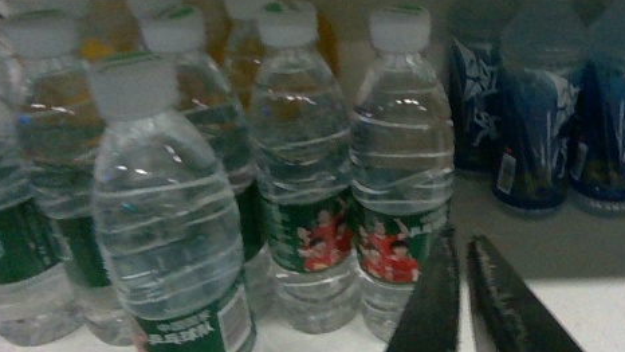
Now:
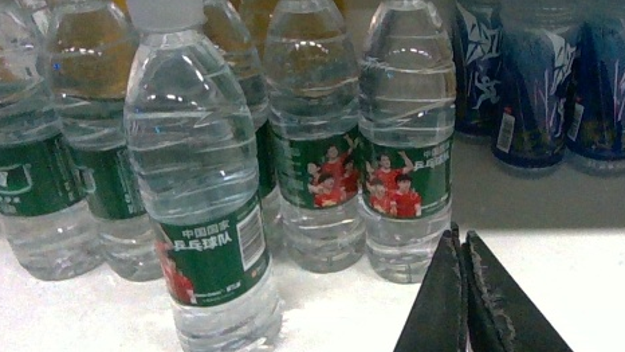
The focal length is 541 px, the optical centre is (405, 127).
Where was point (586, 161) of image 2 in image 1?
[591, 202]
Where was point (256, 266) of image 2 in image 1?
[242, 350]
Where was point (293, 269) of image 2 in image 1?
[284, 329]
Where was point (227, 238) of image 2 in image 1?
[208, 328]
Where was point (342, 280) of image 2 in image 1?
[336, 341]
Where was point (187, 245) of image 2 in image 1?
[163, 339]
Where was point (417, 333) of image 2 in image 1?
on the gripper
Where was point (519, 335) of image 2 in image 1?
on the gripper
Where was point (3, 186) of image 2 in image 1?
out of view
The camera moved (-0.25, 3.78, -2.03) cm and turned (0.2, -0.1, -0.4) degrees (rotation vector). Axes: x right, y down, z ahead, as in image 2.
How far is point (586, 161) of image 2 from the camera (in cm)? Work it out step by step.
Match in image 1: (591, 202)
Lens distortion: small
With the camera's turn undone = (591, 202) rotated by (-0.2, 0.1, 0.4) degrees = (592, 205)
Parallax in y = 205 - 161 = 44 px
Pixels from centre = 205 - 127 = 78 px
Depth = (focal length * move down - pixels from centre * move ahead) / parallax = (541 * 3.78 - 78 * (-2.03)) / 44 = (2044.98 - (-158.34)) / 44 = 2203.32 / 44 = 50.1 cm
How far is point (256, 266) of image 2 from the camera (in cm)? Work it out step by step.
Match in image 1: (242, 350)
Lens distortion: small
With the camera's turn undone = (242, 350) rotated by (-0.2, 0.1, 0.4) degrees = (241, 351)
Parallax in y = 351 - 266 = 85 px
Pixels from centre = 351 - 127 = 224 px
Depth = (focal length * move down - pixels from centre * move ahead) / parallax = (541 * 3.78 - 224 * (-2.03)) / 85 = (2044.98 - (-454.72)) / 85 = 2499.7 / 85 = 29.4 cm
